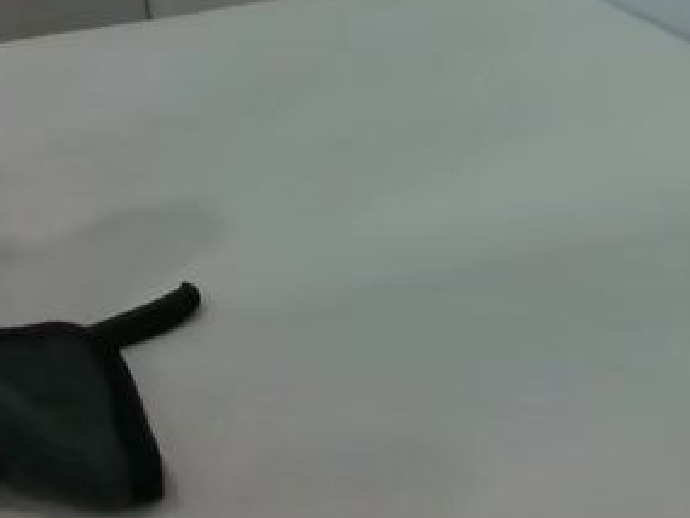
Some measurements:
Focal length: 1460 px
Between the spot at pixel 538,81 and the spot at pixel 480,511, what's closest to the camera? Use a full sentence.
Of the spot at pixel 538,81 and the spot at pixel 480,511, the one in front from the camera's view is the spot at pixel 480,511.

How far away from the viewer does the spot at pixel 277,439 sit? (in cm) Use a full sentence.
The z-distance from the camera to the spot at pixel 277,439 is 45.5 cm.

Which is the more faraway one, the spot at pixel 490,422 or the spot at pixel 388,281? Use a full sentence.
Between the spot at pixel 490,422 and the spot at pixel 388,281, the object deeper in the scene is the spot at pixel 388,281.

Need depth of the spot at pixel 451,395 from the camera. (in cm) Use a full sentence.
The spot at pixel 451,395 is at a depth of 46.9 cm.

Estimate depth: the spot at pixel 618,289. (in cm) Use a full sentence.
The spot at pixel 618,289 has a depth from the camera of 52.2 cm.

